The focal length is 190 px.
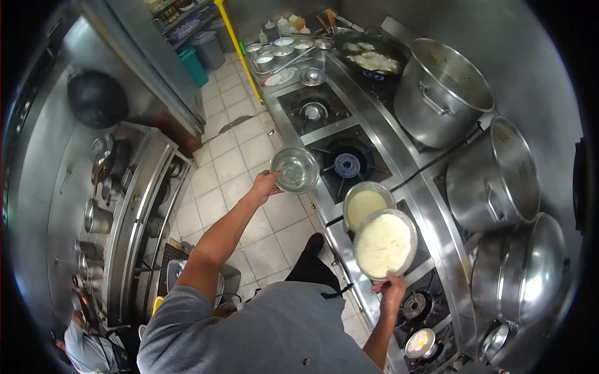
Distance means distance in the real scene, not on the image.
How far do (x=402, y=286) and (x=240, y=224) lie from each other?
0.45 meters

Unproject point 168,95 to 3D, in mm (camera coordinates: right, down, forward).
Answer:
(-1139, -812, 1303)

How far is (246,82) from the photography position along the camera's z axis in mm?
2060

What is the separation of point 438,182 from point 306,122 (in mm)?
660

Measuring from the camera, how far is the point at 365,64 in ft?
2.26

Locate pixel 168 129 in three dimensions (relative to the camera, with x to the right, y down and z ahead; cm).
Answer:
(-116.7, -52.2, 142.8)

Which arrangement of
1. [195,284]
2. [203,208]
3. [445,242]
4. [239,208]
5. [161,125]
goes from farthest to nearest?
1. [203,208]
2. [161,125]
3. [445,242]
4. [239,208]
5. [195,284]

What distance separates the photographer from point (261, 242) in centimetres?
148.7

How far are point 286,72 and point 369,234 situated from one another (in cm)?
98.2

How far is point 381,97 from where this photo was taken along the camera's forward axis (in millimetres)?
728

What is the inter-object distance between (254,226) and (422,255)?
1.22 meters

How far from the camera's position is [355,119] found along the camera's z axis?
87.9 cm

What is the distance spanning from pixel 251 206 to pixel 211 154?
1.58 meters

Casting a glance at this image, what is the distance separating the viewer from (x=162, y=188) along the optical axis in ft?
5.75

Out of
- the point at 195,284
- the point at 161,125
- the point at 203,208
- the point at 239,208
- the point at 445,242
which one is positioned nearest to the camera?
the point at 195,284

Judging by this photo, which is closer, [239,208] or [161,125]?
[239,208]

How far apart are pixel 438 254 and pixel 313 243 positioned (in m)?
0.89

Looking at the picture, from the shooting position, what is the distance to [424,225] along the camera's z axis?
2.284ft

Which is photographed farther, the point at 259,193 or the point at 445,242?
the point at 445,242

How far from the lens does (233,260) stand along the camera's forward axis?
147.2 centimetres

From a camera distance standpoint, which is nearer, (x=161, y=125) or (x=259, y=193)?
(x=259, y=193)

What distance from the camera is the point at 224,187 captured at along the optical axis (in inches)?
67.31

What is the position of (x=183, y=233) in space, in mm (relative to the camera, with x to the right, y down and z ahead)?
(-1109, 470, 1628)
